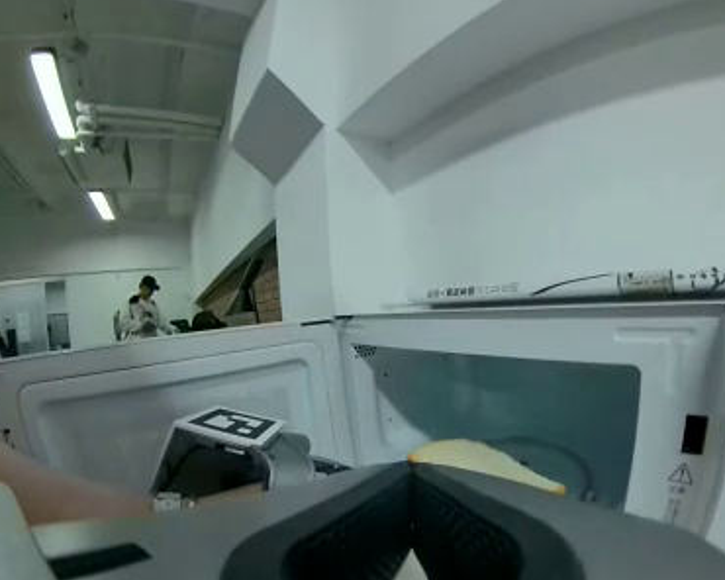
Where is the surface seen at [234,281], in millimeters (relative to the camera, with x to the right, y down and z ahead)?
(-1159, -91, 2666)

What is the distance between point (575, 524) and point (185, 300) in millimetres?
5960

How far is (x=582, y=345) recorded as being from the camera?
134mm

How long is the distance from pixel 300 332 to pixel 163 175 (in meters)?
4.709

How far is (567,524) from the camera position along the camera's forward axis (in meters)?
0.049

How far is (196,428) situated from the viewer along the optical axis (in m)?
0.179

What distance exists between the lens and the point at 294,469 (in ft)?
0.553

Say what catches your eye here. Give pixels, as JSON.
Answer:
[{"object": "food", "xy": [483, 461]}]

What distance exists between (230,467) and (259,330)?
138 millimetres

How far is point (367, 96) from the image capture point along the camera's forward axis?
2.032ft

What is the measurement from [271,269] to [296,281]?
0.929 metres

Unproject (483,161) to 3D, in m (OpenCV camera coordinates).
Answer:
(0.241, -0.274, 0.564)

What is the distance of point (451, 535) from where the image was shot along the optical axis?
0.070 meters

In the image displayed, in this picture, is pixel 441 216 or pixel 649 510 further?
pixel 441 216

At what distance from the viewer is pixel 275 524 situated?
0.205 feet

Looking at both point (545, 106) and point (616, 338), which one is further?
point (545, 106)

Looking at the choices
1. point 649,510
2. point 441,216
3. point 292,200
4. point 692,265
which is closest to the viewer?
point 649,510

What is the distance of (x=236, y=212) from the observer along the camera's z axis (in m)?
1.908
